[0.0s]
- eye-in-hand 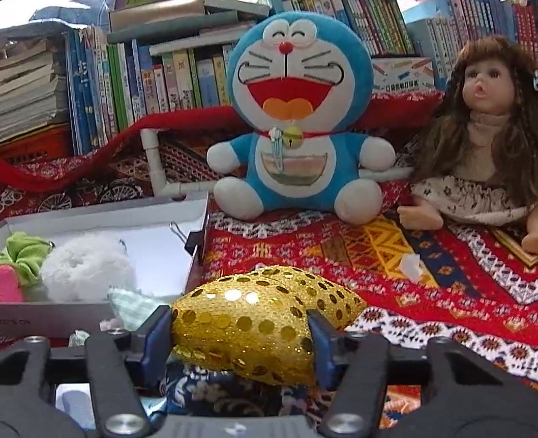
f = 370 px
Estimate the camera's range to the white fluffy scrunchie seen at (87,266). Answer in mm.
284

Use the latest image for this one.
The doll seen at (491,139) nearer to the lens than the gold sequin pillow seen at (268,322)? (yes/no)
no

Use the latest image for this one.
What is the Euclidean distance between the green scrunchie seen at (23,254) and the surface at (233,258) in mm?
206

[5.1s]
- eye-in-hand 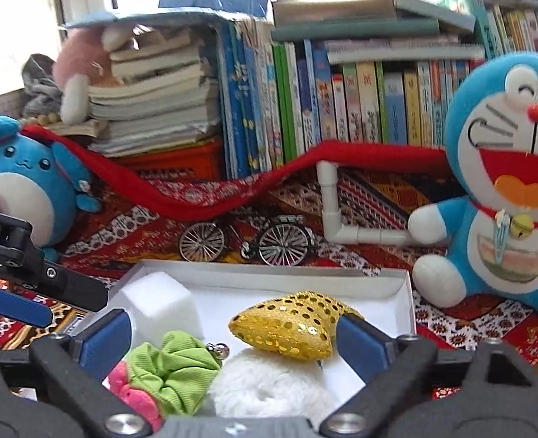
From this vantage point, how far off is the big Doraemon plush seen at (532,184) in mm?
262

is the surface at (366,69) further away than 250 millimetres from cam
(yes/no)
yes

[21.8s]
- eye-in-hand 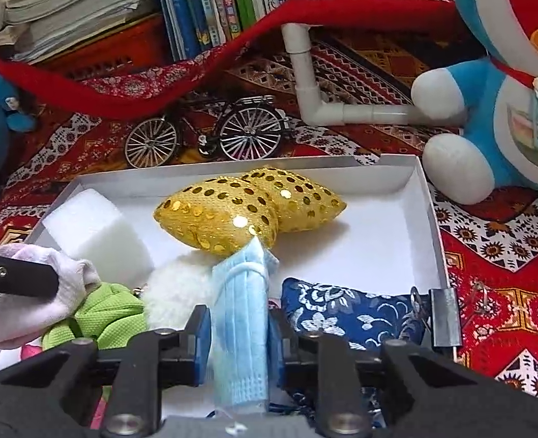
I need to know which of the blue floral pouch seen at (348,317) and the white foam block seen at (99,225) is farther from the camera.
white foam block

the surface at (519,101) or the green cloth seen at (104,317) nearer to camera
green cloth seen at (104,317)

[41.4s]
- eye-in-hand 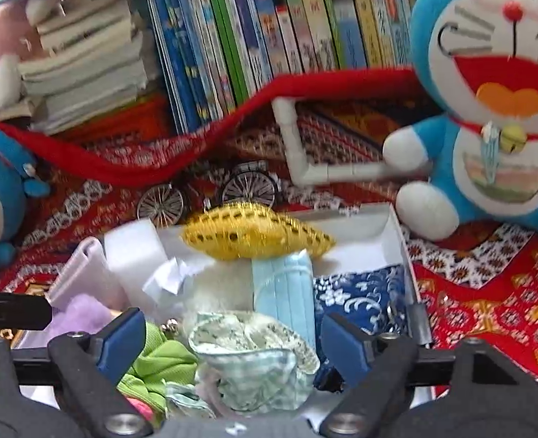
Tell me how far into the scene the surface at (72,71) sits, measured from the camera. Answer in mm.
408

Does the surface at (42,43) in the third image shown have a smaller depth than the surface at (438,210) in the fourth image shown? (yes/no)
no

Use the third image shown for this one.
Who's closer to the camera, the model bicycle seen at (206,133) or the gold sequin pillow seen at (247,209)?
gold sequin pillow

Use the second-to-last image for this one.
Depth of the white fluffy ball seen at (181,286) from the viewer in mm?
197

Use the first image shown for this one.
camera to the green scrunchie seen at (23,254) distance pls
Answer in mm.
305

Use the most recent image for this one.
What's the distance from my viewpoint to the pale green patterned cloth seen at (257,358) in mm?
184

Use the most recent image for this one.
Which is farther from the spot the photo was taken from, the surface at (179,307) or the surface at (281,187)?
surface at (281,187)

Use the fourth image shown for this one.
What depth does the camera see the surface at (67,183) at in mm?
501

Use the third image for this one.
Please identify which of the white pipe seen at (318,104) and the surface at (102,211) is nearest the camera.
surface at (102,211)

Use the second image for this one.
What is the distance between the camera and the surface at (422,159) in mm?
409

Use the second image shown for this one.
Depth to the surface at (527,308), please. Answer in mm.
321

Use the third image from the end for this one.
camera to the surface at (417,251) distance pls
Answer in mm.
446

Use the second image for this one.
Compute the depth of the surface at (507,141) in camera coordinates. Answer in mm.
264

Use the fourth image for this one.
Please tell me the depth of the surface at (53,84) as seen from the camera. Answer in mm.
417

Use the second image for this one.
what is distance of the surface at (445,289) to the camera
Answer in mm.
335

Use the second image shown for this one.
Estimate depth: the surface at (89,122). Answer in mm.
490

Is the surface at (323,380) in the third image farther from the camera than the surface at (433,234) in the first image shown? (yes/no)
no

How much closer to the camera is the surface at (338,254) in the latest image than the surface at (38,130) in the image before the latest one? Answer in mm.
110

